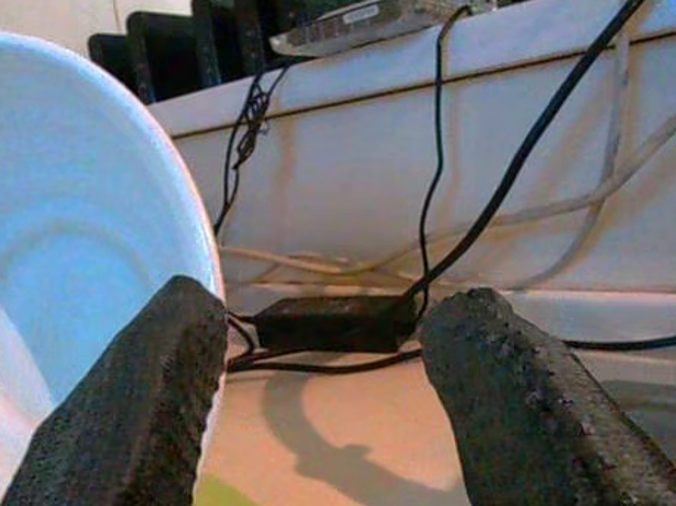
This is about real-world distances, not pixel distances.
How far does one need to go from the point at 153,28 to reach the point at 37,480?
0.713 meters

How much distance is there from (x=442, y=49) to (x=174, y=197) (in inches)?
13.62

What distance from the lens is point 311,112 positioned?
51.5 centimetres

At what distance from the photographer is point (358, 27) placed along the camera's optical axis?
418mm

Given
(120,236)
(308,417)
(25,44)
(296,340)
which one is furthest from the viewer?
(296,340)

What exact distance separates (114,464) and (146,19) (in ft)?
2.345

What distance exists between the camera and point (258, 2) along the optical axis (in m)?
0.596

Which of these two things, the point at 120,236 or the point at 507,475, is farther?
the point at 120,236

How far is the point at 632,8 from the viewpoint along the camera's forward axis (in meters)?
0.335

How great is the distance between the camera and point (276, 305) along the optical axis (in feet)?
1.767

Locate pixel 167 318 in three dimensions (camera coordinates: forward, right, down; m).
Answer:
(0.083, -0.025, 0.010)

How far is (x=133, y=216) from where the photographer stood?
157 millimetres

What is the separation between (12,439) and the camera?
0.551 feet

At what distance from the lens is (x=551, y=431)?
6.9 cm

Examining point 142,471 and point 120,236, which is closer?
point 142,471

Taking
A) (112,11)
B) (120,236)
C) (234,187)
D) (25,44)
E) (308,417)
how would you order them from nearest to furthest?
(25,44)
(120,236)
(308,417)
(234,187)
(112,11)

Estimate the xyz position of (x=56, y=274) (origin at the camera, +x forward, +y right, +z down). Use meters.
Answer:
(0.175, -0.088, 0.007)

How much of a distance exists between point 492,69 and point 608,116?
82mm

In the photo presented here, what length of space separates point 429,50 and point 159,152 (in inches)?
13.62

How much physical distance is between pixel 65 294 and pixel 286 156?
0.382m

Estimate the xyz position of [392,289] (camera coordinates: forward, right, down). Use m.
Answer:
(0.499, 0.044, 0.031)

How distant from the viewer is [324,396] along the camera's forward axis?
16.33 inches

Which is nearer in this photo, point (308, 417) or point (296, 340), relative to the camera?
point (308, 417)
